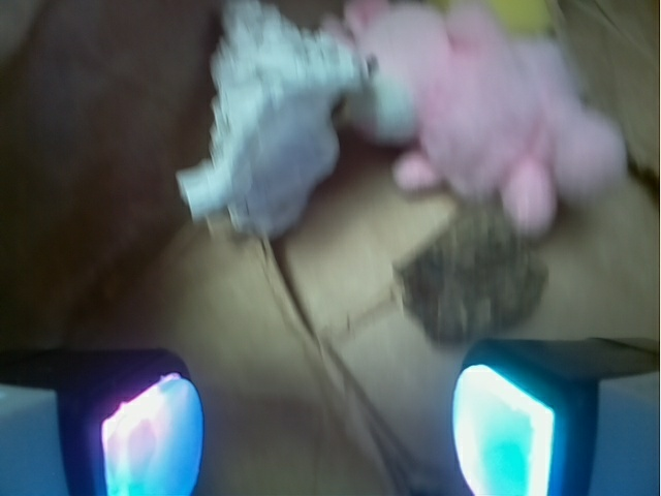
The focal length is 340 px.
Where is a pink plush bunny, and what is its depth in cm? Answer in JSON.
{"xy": [490, 118], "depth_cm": 8.1}
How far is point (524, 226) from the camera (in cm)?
8.0
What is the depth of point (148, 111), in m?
0.115
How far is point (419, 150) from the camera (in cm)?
10.2
